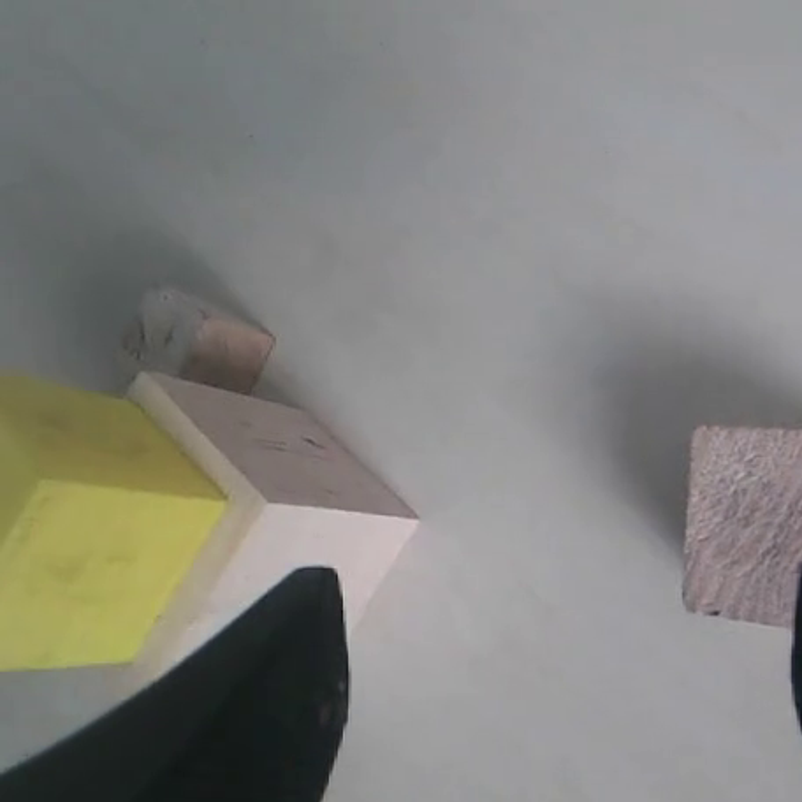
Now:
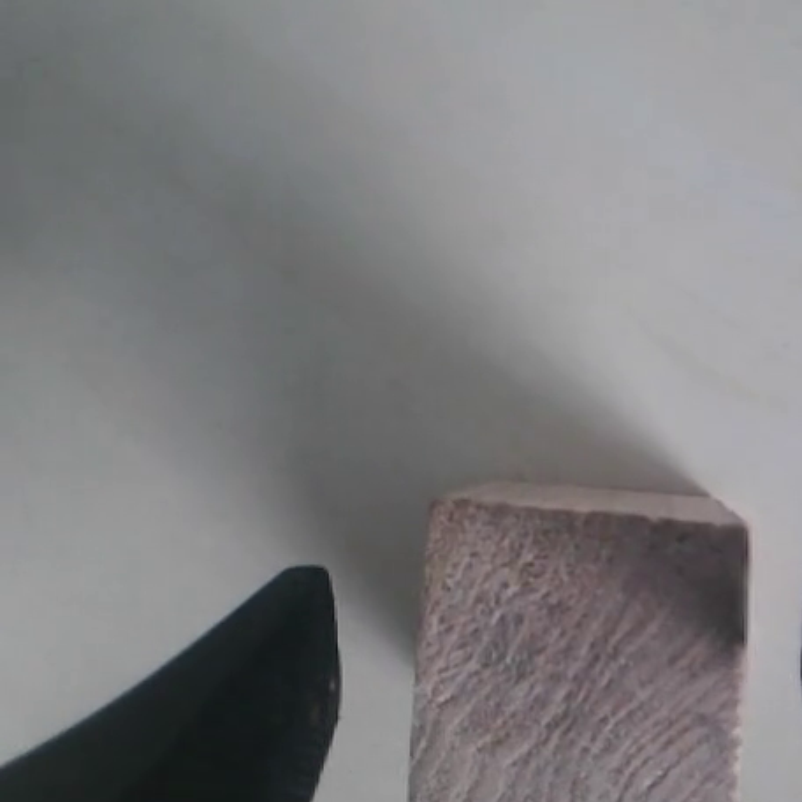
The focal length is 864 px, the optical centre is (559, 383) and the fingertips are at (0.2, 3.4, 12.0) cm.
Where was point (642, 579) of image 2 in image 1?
out of view
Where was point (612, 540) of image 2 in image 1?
[800, 445]
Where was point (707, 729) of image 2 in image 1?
out of view
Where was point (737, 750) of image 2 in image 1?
out of view
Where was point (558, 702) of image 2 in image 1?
[769, 539]
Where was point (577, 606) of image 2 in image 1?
[779, 483]
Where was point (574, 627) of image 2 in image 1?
[777, 495]
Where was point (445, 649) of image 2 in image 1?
[702, 509]
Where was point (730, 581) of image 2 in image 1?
out of view
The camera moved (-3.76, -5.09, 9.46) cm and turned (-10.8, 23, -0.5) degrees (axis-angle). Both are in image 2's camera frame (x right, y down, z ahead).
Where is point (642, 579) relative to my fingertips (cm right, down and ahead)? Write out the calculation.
Same point in image 1: out of view, so can't triangulate
Estimated depth ~ 13.0 cm
Right of the camera = (x - centre x) * depth / focal length = (642 - 559) * 13.0 / 864 = 1.2 cm
Down from the camera = (y - centre y) * depth / focal length = (579 - 383) * 13.0 / 864 = 2.9 cm
Offset = (right, down, depth) - fingertips = (1.2, 2.9, 13.0) - (0.2, 3.4, 12.0) = (1.0, -0.5, 1.0) cm
Would closing now pinch that exact spot? maybe
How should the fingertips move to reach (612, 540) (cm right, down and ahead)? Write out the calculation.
Same point in image 1: (800, 445)
Lens distortion: small
Without the rotation = (800, 445) rotated by (10.8, -23, 0.5) degrees = (446, 280)
Parallax in y = 280 - 540 = -260 px
Pixels from centre = 280 - 383 = -103 px
Depth = (focal length * move down - pixels from centre * move ahead) / parallax = (864 * (-5.09) - (-103) * 9.46) / (-260) = (-4397.76 - (-974.38)) / (-260) = -3423.38 / (-260) = 13.2 cm
Right of the camera = (x - centre x) * depth / focal length = (612 - 559) * 13.2 / 864 = 0.8 cm
Down from the camera = (y - centre y) * depth / focal length = (540 - 383) * 13.2 / 864 = 2.4 cm
Offset = (right, down, depth) - fingertips = (0.8, 2.4, 13.2) - (0.2, 3.4, 12.0) = (0.6, -1.0, 1.2) cm
Would closing now pinch that exact spot? maybe
